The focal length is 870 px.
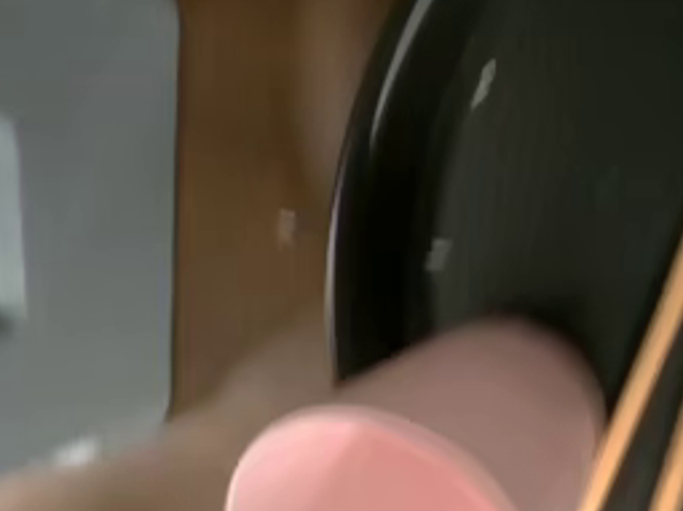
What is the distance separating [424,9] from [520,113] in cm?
3.8

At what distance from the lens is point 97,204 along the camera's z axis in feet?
0.94

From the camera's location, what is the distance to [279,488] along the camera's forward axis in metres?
0.22

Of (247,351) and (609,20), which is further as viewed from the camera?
(247,351)

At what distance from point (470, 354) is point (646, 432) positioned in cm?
6.0

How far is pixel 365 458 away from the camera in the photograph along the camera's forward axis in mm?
227

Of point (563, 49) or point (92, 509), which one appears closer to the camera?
point (563, 49)

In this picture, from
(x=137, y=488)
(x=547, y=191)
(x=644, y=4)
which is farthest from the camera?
(x=137, y=488)

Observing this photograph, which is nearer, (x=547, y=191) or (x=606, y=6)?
(x=606, y=6)

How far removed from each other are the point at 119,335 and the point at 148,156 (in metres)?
0.06

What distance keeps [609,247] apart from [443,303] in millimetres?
56

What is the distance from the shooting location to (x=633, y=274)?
22.6 cm

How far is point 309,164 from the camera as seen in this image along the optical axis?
279 mm

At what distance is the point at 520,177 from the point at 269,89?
88 mm

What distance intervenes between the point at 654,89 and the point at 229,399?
0.19 meters

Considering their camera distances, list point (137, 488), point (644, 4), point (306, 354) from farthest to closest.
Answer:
point (137, 488)
point (306, 354)
point (644, 4)

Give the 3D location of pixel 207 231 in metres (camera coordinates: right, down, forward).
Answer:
(-0.044, -0.008, 0.310)

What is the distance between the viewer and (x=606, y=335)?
23.5cm

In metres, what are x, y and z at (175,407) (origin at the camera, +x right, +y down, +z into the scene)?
(-0.061, 0.058, 0.344)

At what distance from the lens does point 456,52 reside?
0.23 metres

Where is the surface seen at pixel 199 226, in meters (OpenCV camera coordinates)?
(-0.047, -0.010, 0.311)

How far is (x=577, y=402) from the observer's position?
0.23 m

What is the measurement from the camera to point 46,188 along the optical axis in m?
0.27
